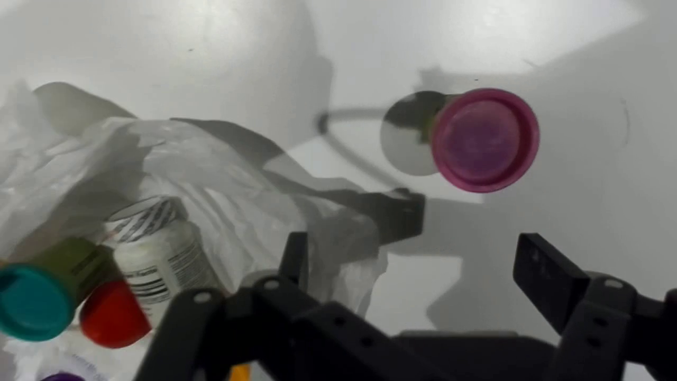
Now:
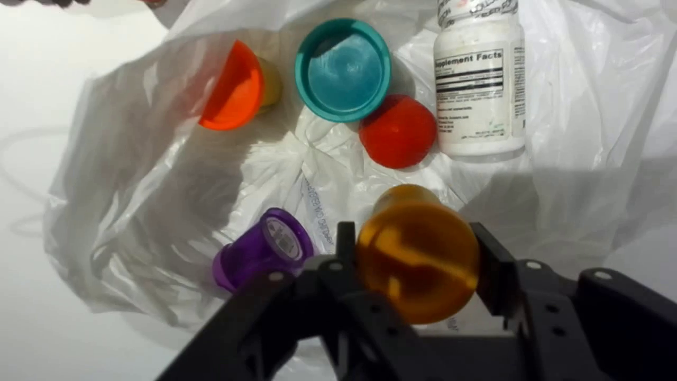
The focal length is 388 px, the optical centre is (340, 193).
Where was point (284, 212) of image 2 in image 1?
[63, 372]
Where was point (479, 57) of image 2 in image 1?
[138, 275]
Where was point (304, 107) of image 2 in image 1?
hidden
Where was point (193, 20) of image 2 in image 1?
out of view
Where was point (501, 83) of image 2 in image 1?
[165, 289]
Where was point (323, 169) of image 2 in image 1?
[78, 338]
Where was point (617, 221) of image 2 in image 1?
hidden
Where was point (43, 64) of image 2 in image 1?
out of view
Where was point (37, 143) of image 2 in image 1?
out of view
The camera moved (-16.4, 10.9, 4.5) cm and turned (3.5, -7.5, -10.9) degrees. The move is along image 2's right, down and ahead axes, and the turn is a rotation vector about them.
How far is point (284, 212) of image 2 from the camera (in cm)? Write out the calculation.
Match in image 1: (63, 372)
Lens distortion: small
Corrected for the turn = (63, 372) rotated by (-3.5, 7.5, 10.9) degrees = (99, 336)
Parallax in x = 99 - 284 = -185 px
Pixels from centre = 99 - 340 = -241 px
Depth = (focal length * move right - pixels from centre * move ahead) / parallax = (388 * (-16.4) - (-241) * 4.5) / (-185) = (-6363.2 - (-1084.5)) / (-185) = -5278.7 / (-185) = 28.5 cm
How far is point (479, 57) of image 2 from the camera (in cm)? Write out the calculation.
Match in image 1: (138, 275)
Lens distortion: small
Corrected for the turn = (138, 275) rotated by (-3.5, 7.5, 10.9) degrees = (183, 261)
Parallax in x = 183 - 479 = -296 px
Pixels from centre = 183 - 340 = -157 px
Depth = (focal length * move right - pixels from centre * move ahead) / parallax = (388 * (-16.4) - (-157) * 4.5) / (-296) = (-6363.2 - (-706.5)) / (-296) = -5656.7 / (-296) = 19.1 cm
